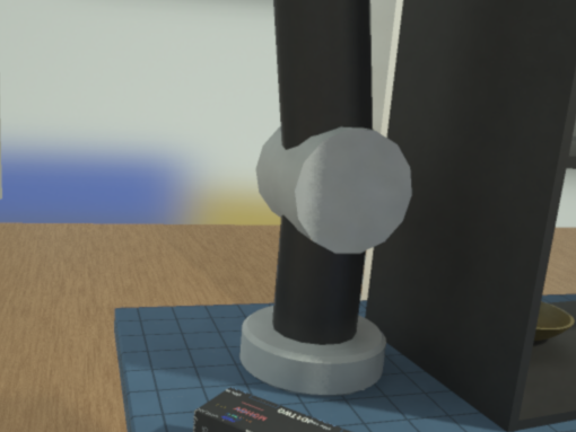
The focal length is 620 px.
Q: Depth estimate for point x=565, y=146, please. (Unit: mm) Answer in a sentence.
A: That's 426 millimetres.
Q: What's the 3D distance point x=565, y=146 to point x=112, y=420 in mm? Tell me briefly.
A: Somewhere around 1873 millimetres.
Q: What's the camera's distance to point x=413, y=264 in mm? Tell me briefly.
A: 576 millimetres or so.
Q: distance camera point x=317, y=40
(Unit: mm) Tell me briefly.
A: 458 millimetres or so.
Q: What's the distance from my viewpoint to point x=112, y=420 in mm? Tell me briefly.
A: 1986 millimetres or so.
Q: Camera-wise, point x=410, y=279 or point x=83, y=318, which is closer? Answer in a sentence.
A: That would be point x=410, y=279.
